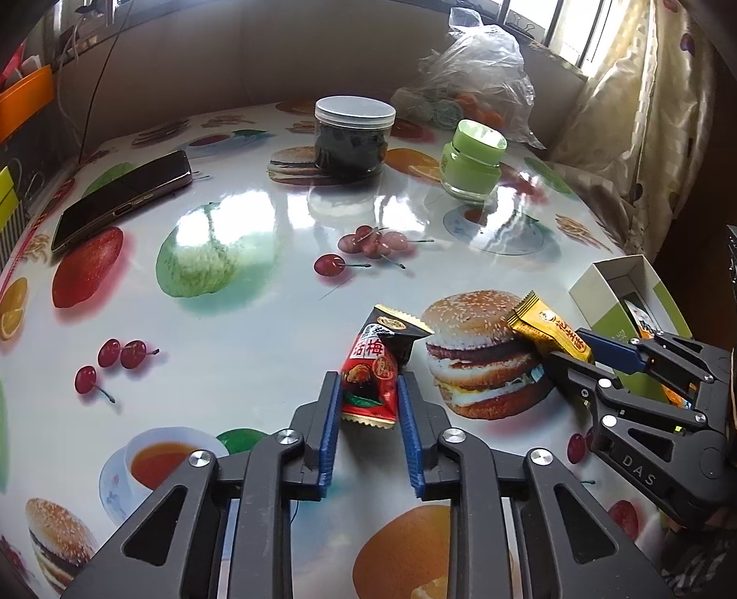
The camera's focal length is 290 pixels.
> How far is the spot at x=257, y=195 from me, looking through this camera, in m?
~0.209 m
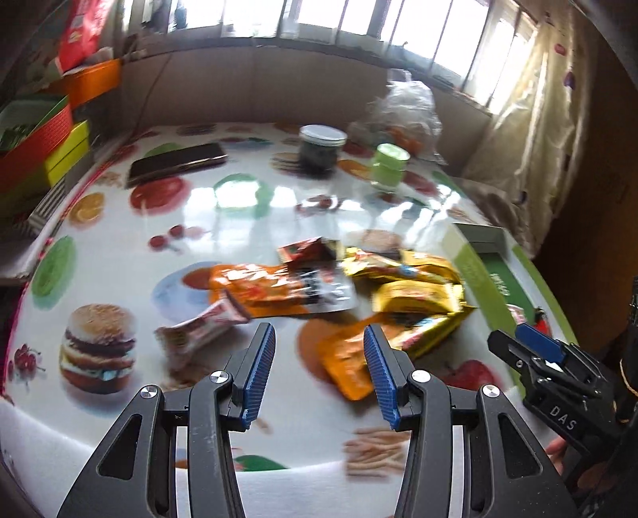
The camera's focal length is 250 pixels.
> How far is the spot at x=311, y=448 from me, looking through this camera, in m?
~0.134 m
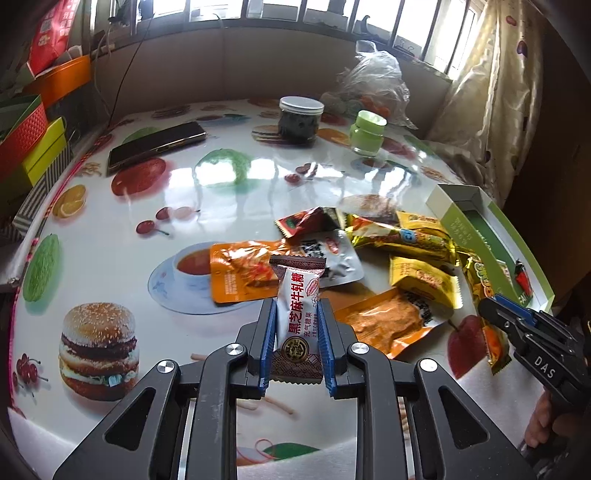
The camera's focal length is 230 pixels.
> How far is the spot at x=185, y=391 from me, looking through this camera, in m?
~0.063 m
